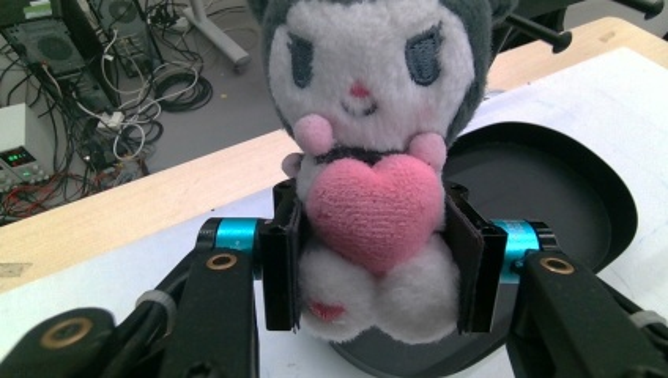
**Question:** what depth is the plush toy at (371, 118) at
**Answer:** 6.4 cm.

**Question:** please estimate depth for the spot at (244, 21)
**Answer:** 167.7 cm.

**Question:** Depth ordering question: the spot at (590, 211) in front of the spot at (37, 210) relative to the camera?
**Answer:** Yes.

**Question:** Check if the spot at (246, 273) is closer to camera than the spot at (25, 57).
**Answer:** Yes.

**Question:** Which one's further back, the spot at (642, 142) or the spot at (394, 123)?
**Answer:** The spot at (642, 142).

